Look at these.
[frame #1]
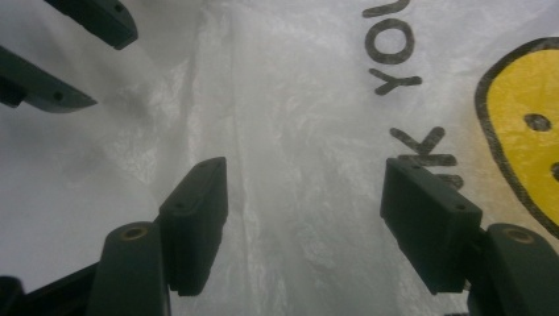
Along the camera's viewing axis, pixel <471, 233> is sixty-eight millimetres out.
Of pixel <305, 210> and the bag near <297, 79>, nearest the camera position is pixel <305, 210>.
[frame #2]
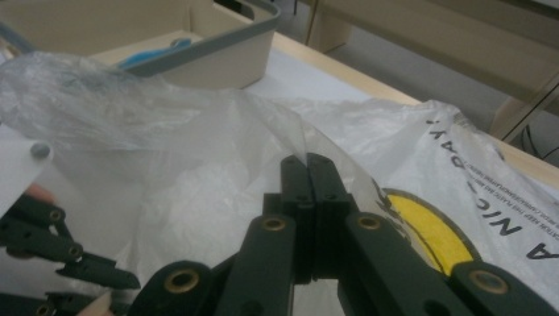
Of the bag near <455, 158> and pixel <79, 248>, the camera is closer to pixel <79, 248>.
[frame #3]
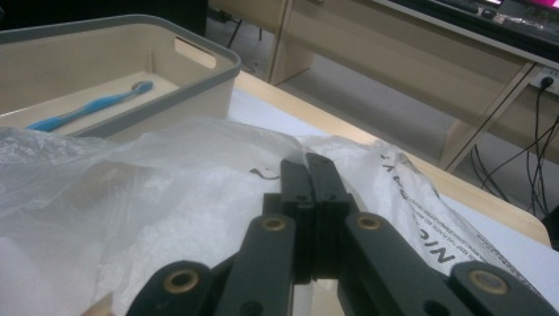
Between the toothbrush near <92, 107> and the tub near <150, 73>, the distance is one hundred twenty-eight millimetres.
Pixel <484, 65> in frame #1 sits one hundred eighty millimetres from the camera.
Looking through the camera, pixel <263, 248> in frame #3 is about sixty-three millimetres away.
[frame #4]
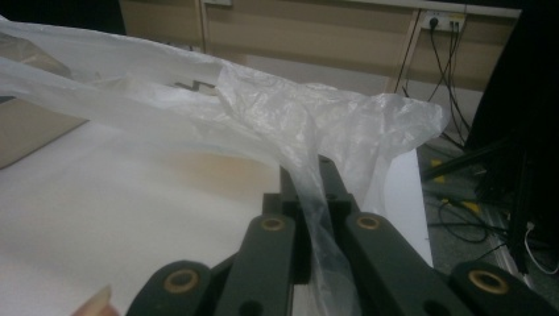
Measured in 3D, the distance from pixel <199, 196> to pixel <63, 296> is one hundred forty-three millimetres.
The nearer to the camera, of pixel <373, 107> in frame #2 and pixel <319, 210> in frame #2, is pixel <319, 210> in frame #2.
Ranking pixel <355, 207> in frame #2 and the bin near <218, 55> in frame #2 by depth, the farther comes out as the bin near <218, 55> in frame #2.
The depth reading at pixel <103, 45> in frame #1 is one hundred sixty-seven millimetres.
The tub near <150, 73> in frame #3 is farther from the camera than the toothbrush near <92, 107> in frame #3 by one hundred millimetres.
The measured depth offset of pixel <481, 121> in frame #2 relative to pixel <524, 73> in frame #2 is five hundred forty-seven millimetres.
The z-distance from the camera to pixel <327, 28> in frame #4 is one thousand five hundred fifty-five millimetres.
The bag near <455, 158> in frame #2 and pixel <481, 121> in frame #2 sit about one thousand nine hundred twenty-seven millimetres from each other.
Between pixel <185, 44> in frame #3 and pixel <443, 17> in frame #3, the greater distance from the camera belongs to pixel <443, 17> in frame #3.
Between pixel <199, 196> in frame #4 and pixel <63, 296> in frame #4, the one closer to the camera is pixel <63, 296> in frame #4.
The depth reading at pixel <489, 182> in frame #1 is one hundred fifty millimetres.
